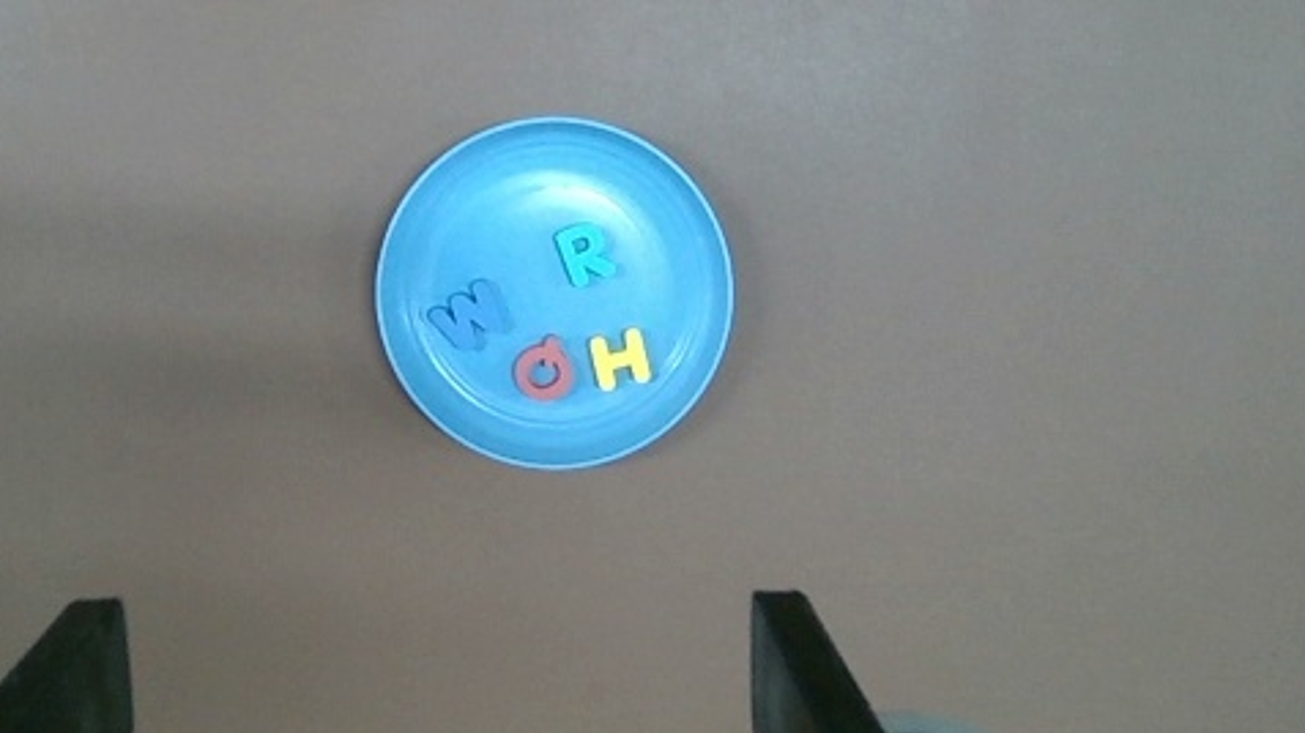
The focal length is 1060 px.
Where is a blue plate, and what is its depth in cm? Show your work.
Pixel: (551, 261)
Opposite edges: (376, 294), (731, 294)
Apparent span = 731 - 376 = 355 px
Actual span ≈ 19.8 cm
Depth = focal length × actual span / apparent span = 1060 × 19.8 / 355 = 59.1 cm
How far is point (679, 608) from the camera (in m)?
0.62
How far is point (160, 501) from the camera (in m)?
0.64
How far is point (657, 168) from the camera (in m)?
0.59
